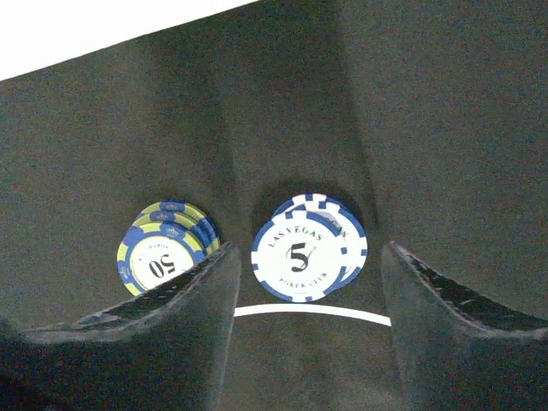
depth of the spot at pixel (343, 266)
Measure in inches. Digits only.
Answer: 5.9
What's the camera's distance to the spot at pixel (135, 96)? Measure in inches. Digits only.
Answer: 6.1
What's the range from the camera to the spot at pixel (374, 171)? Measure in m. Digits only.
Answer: 0.149
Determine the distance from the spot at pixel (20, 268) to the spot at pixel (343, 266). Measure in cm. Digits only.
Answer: 15.1
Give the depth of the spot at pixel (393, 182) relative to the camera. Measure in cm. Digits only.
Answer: 14.9
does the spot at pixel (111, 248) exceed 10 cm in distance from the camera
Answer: yes
